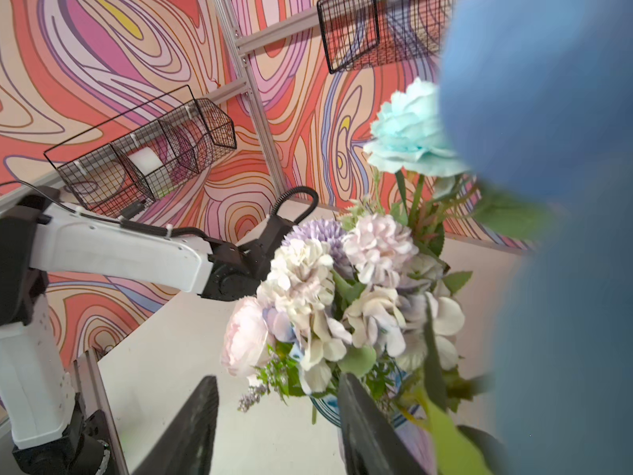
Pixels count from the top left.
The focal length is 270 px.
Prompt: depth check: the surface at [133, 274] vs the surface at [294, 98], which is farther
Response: The surface at [294, 98], I'd say.

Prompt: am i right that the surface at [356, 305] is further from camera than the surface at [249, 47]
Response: Nope.

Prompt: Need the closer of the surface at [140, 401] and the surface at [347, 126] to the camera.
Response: Going with the surface at [140, 401].

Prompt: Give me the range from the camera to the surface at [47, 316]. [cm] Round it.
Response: Approximately 29 centimeters.

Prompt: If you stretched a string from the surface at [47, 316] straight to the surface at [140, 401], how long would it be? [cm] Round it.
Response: About 28 centimeters, straight-line.

